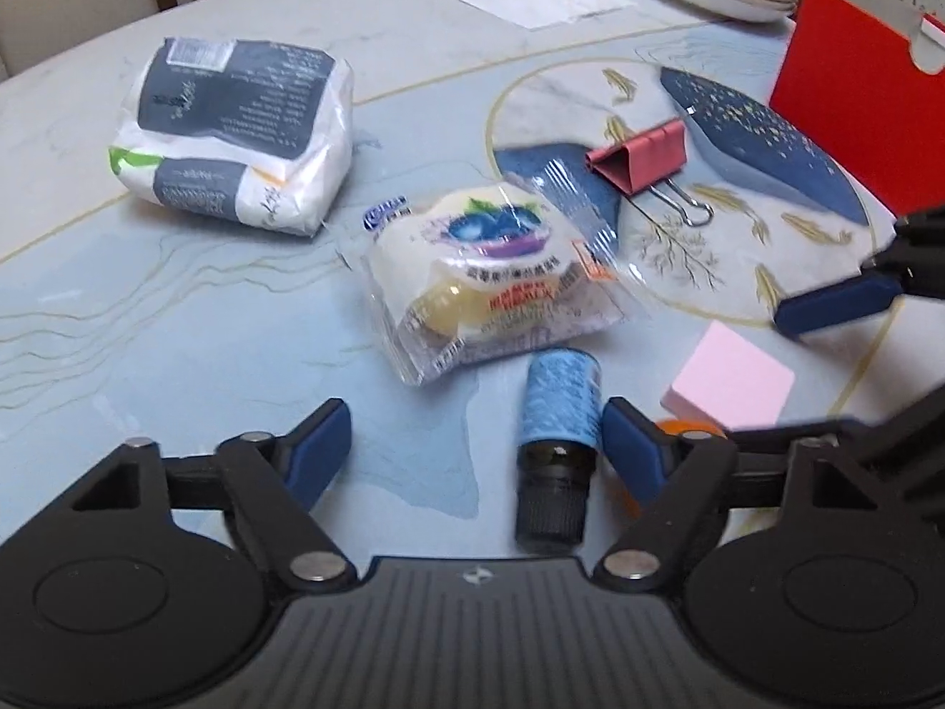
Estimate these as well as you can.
red file holder position in the image ... x=904, y=141
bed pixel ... Not in view
pixel of the blue label ... x=557, y=434
the wrapped blueberry bun aperture needed ... 7.5 centimetres
white-and-grey packet (x, y) ... x=236, y=134
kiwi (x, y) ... No kiwi in view
